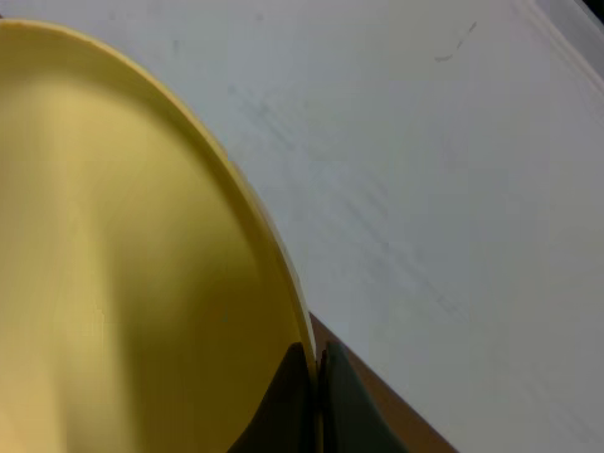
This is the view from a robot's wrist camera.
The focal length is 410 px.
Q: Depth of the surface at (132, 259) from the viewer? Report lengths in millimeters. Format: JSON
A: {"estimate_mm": 121}
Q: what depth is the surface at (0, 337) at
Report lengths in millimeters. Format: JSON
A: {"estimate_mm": 141}
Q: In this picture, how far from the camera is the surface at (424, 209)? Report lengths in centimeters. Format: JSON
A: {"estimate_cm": 37.7}
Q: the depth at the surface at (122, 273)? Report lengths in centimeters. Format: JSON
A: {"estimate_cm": 12.3}
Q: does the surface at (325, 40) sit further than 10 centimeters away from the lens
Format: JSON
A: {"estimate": true}
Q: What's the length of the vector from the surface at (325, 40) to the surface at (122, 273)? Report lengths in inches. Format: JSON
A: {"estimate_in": 11.0}
